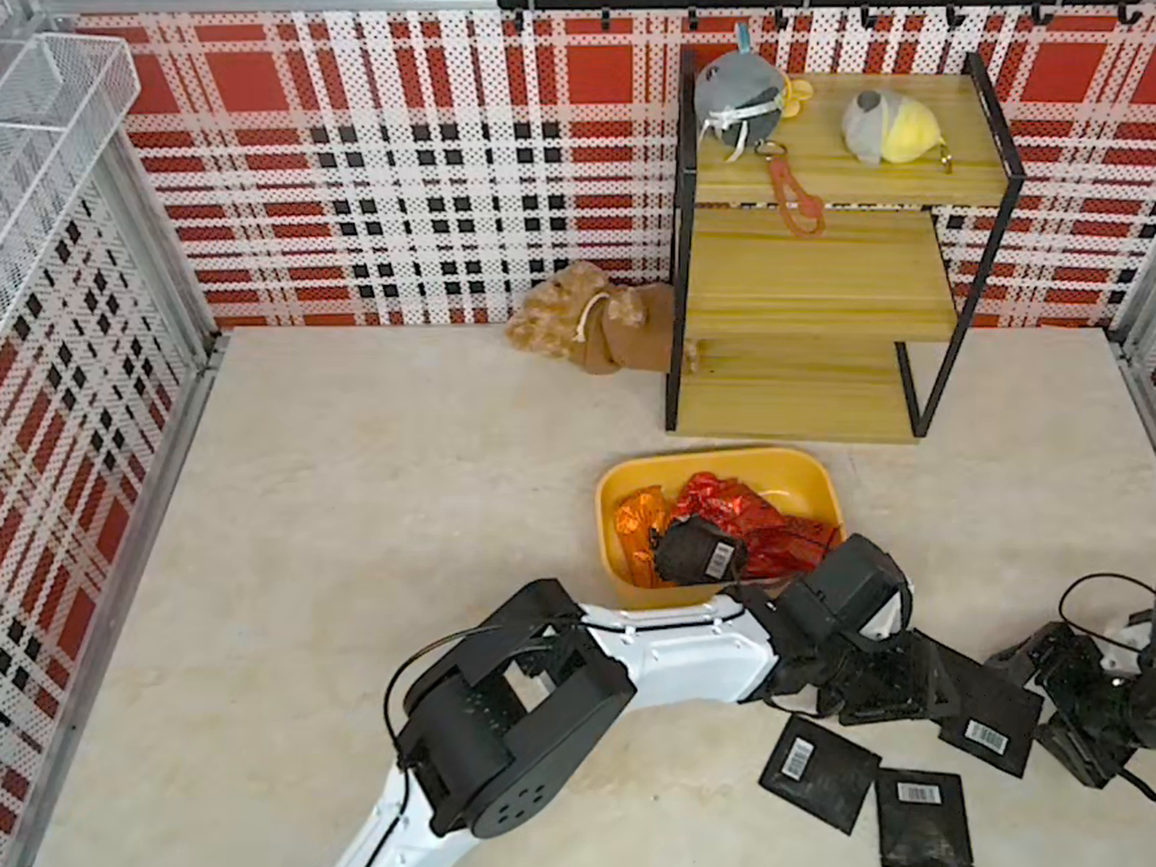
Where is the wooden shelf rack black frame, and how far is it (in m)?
(828, 229), 0.847 m
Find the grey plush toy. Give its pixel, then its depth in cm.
(739, 96), 86.7 cm
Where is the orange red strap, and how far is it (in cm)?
(807, 214), 86.1 cm
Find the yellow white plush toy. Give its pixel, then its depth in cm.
(881, 125), 86.6 cm
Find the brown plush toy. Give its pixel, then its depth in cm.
(606, 327), 111.1 cm
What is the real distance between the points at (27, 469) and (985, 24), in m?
1.026
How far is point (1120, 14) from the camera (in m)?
0.906
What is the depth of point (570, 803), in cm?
86.8
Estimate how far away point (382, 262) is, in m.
1.219
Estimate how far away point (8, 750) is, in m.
0.900
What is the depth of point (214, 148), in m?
1.085
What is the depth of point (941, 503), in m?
1.078
